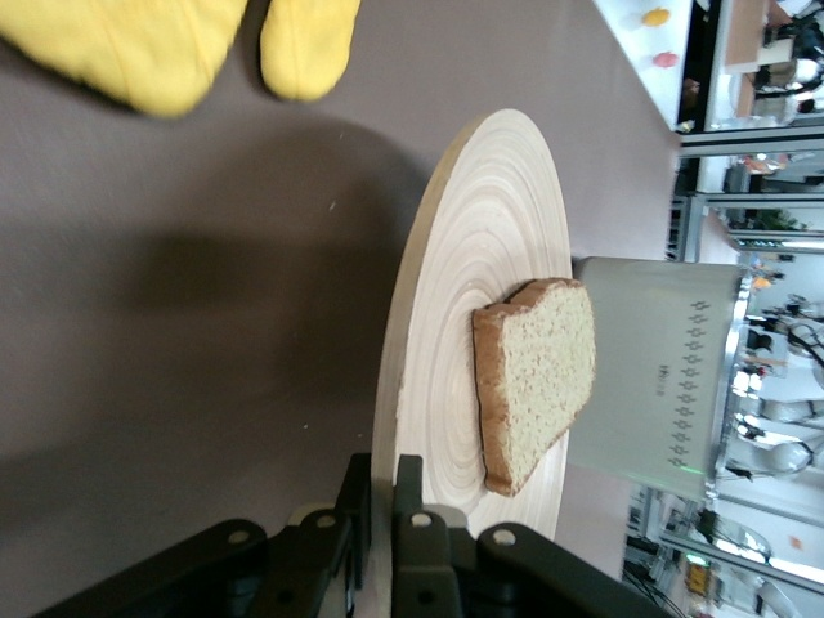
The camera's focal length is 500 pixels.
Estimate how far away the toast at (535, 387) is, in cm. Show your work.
Real size: about 11.4 cm
Endpoints: (530, 280), (540, 460)
Apparent size = sqrt((540 - 530)^2 + (460 - 280)^2) = 180 px
Depth = focal length * real size / apparent size = 500 * 11.4 / 180 = 31.7 cm
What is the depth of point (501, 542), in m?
0.11
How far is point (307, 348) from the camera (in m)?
0.26
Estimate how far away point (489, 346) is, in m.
0.27
